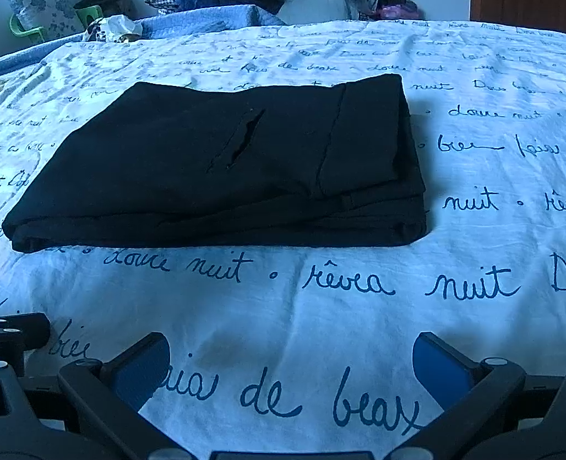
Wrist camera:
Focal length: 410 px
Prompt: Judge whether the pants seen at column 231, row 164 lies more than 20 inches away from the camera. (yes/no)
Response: No

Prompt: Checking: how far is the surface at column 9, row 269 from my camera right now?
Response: 9.0 inches

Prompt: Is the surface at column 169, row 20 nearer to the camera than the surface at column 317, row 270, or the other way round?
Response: The surface at column 317, row 270

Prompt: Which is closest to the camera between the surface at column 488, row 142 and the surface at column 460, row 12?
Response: The surface at column 488, row 142

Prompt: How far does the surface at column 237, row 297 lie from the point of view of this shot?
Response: 7.6 inches

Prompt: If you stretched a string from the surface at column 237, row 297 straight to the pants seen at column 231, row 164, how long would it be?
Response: 3.5 inches

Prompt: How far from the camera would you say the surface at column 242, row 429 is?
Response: 5.5 inches

